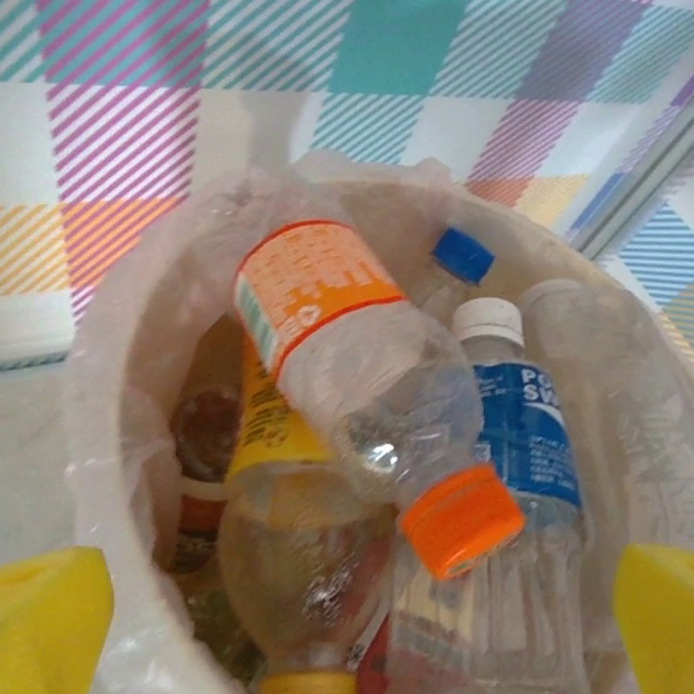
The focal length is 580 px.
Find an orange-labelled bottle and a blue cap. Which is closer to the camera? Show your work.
Orange-labelled bottle: at (335, 348), depth ≈ 17.1 cm
Blue cap: at (463, 255), depth ≈ 29.7 cm
Compare the depths: 17.1 < 29.7
Answer: orange-labelled bottle
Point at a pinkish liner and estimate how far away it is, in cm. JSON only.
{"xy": [114, 444], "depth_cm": 17.2}
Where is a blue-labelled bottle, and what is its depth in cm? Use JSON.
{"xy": [526, 438], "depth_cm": 19.9}
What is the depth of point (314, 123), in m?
0.419
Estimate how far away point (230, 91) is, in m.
0.369
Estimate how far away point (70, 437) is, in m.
0.169
